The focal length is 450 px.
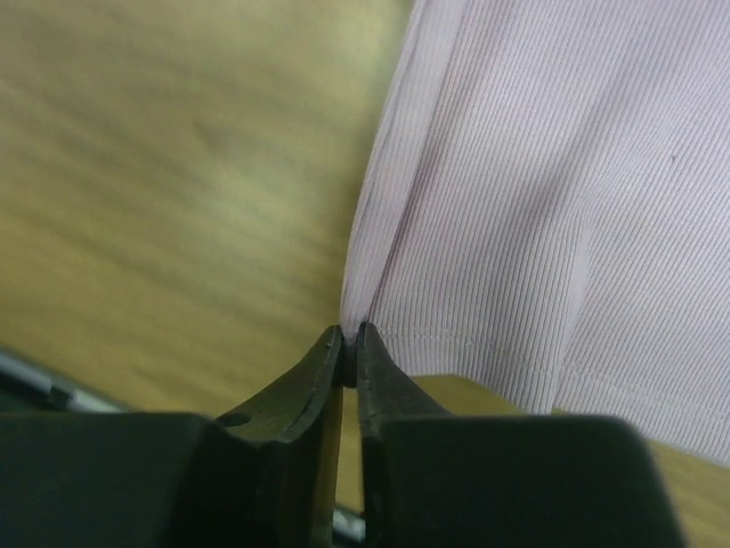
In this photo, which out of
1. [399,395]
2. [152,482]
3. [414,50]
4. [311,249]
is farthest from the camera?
[311,249]

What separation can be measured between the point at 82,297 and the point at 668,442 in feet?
0.718

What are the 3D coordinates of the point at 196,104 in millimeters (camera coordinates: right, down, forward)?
(-53, -53, 139)

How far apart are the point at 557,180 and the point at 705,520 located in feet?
0.476

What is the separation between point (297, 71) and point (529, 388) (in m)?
0.126

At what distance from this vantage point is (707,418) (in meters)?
0.156

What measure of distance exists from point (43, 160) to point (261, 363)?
0.328 ft

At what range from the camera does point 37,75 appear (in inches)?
5.50

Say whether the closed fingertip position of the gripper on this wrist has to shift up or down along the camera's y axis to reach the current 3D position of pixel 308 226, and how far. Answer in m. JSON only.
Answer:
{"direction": "up", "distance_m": 0.036}

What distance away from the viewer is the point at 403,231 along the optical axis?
0.145m

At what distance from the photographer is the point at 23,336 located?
170 millimetres

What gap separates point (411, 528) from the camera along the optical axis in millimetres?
29

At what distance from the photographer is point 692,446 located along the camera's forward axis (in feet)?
0.525

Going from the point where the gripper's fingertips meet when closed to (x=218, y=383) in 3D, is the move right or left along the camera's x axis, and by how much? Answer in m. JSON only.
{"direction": "left", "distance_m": 0.051}

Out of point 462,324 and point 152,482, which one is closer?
point 152,482

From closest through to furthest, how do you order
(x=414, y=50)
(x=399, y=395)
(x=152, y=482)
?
(x=152, y=482)
(x=399, y=395)
(x=414, y=50)

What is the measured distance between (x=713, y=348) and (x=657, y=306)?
25 millimetres

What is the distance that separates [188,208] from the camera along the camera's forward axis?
149mm

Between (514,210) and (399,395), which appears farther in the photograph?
(514,210)

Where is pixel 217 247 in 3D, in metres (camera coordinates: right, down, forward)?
(-0.051, -0.010, 0.153)

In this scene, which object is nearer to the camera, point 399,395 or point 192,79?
point 399,395

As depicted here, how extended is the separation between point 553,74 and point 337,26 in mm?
64

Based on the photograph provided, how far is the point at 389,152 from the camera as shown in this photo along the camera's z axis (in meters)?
0.137

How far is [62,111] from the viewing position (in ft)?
0.468

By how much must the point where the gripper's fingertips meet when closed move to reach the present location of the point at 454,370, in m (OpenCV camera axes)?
(0.036, 0.014, 0.010)

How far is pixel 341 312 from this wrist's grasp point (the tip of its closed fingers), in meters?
0.009

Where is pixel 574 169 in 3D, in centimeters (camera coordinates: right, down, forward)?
(6.2, -3.2, 13.5)
